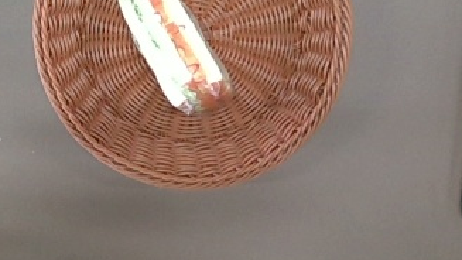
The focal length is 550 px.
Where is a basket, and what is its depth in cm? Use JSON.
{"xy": [293, 106], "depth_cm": 54.5}
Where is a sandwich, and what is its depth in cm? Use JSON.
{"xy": [174, 40], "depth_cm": 46.3}
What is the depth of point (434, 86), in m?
0.570
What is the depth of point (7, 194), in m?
0.605
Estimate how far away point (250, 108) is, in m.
0.566
